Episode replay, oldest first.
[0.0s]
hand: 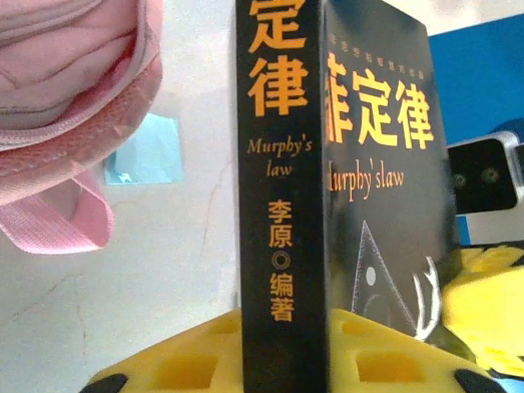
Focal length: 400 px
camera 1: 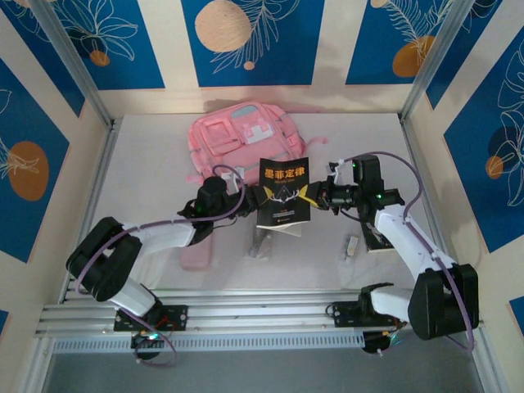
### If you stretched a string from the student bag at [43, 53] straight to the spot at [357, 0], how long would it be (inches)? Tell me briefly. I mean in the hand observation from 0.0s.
Best guess: 5.2 in.

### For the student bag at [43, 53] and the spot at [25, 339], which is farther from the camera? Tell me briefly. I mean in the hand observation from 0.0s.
The spot at [25, 339], I'd say.

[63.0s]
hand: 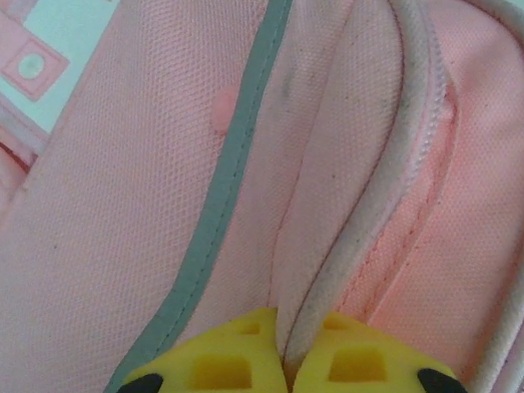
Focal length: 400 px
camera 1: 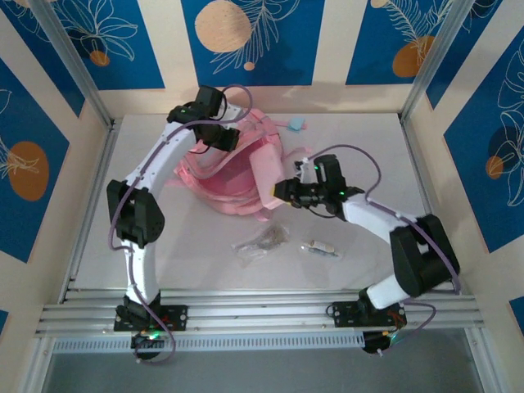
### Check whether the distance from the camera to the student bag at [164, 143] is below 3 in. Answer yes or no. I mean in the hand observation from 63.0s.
no

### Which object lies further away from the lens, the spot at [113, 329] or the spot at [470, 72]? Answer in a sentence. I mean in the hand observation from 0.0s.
I think the spot at [470, 72].

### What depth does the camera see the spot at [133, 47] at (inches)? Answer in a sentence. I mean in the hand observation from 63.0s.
I'd estimate 5.6 in.

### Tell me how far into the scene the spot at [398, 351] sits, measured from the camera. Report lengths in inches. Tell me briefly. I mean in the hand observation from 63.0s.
Roughly 2.7 in from the viewpoint.

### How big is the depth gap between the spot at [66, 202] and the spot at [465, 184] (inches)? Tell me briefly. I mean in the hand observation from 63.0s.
1.7 in behind.

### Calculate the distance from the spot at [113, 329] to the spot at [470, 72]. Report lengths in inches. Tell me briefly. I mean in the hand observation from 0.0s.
23.2 in or so.

